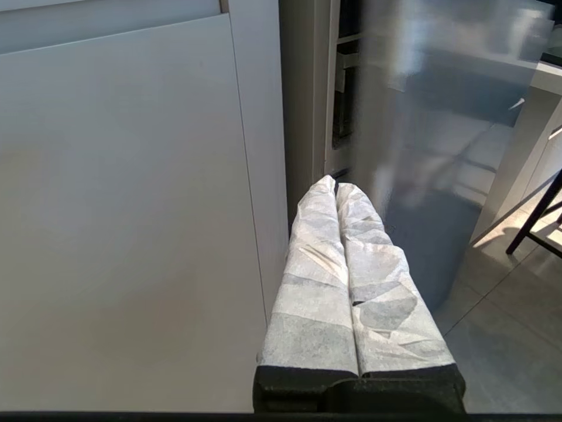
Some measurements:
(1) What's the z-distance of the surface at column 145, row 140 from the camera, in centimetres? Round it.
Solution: ~45 centimetres
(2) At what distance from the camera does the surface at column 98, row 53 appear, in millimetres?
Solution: ~378 millimetres
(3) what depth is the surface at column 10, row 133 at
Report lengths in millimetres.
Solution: ~369 millimetres
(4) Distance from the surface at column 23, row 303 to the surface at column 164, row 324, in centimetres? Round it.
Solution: ~22 centimetres
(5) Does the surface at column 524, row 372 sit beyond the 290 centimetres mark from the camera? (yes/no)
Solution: no
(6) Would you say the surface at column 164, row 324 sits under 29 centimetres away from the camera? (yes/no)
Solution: no
